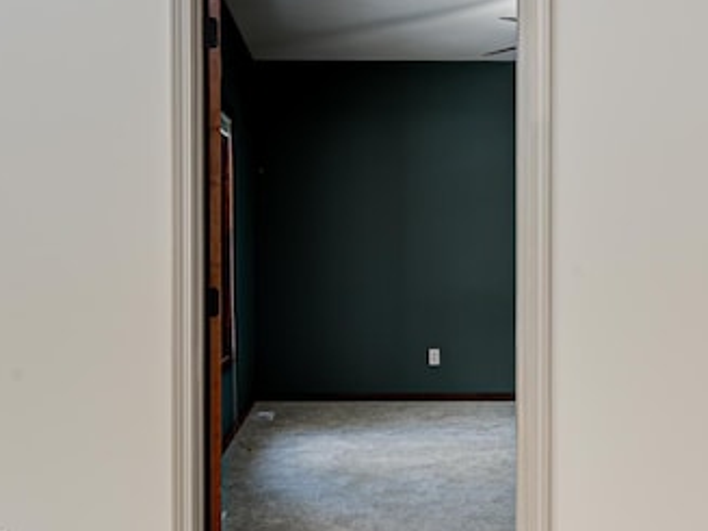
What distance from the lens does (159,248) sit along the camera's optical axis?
231 centimetres

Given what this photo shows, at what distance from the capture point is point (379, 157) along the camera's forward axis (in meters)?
6.83

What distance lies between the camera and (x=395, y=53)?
658 cm

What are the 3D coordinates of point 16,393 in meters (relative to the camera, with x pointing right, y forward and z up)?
(-0.92, 2.31, -0.35)

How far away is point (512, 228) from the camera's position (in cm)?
678

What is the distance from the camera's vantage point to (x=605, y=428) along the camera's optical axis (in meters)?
2.30

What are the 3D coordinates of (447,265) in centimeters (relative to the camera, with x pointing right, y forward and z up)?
(76, 683, 0)

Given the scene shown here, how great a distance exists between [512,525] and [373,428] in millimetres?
2155

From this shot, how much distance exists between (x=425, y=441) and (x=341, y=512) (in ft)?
5.16

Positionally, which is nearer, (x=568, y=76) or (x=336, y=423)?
(x=568, y=76)

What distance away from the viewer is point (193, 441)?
2.32m

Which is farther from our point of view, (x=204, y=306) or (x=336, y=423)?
(x=336, y=423)

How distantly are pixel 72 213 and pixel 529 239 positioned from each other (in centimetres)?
125

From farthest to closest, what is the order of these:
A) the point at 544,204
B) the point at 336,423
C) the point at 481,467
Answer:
the point at 336,423 → the point at 481,467 → the point at 544,204

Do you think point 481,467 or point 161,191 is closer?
point 161,191

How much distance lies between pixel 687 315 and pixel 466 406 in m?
4.42

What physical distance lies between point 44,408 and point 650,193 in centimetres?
175

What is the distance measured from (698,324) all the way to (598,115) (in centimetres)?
63

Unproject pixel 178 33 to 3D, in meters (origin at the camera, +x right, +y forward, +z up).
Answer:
(-0.47, 2.29, 0.63)

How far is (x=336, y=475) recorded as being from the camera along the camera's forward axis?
178 inches

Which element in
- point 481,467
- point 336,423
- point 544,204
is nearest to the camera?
point 544,204

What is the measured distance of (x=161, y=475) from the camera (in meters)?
2.31

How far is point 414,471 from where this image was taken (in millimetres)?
4610
